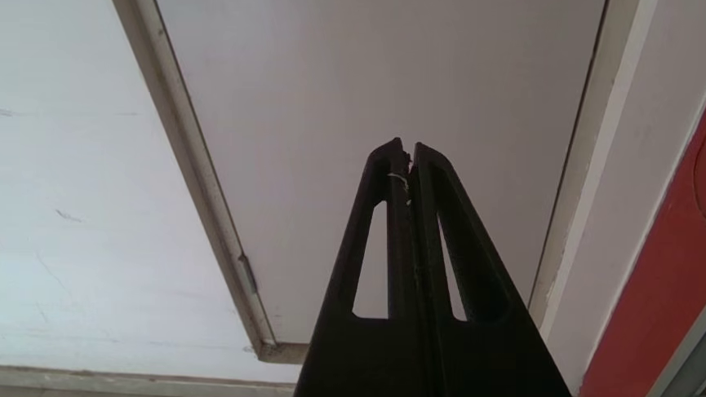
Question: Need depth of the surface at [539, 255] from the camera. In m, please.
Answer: Roughly 0.859 meters

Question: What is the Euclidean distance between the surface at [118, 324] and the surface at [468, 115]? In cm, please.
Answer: Roughly 84.2 centimeters

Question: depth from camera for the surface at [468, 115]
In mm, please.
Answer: Roughly 678 millimeters

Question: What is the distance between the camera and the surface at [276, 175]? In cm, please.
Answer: Roughly 79.0 centimeters

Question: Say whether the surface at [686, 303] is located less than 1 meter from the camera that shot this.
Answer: Yes

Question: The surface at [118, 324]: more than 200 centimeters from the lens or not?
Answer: No

